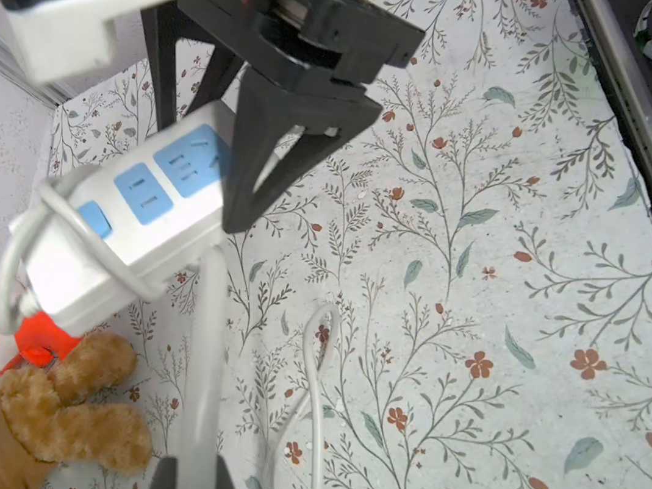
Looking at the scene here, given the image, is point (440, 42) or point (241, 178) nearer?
point (241, 178)

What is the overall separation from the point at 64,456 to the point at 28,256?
35.5 cm

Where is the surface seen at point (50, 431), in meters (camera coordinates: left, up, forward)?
(0.292, -0.192, 0.380)

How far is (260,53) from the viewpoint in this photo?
0.469 ft

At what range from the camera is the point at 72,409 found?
39.6 cm

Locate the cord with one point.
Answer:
[202, 325]

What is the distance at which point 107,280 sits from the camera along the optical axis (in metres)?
0.148

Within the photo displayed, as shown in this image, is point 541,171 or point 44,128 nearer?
point 541,171

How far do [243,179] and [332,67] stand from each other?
52 millimetres

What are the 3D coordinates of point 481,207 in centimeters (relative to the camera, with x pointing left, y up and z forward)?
(-12.6, 3.0, 41.3)

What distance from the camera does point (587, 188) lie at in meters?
0.396

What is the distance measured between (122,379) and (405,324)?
0.311 meters

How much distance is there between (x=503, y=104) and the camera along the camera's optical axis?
0.436 m

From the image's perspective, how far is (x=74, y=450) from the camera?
38.0cm

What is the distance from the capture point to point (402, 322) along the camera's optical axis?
1.316 feet

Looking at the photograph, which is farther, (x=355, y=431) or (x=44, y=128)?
(x=44, y=128)

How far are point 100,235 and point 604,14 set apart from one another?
457 mm

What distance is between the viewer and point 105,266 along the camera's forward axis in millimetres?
146
